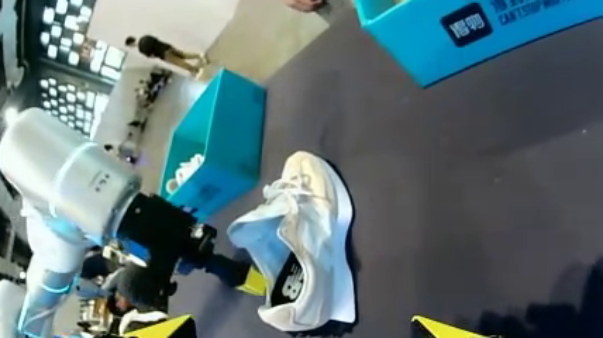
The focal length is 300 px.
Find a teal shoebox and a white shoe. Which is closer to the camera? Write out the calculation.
Teal shoebox: at (220, 128), depth ≈ 62.4 cm
White shoe: at (295, 234), depth ≈ 36.9 cm
Depths: 36.9 < 62.4
Closer to the camera: white shoe
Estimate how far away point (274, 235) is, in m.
0.395
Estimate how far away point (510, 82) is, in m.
0.276
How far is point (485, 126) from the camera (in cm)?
29.9
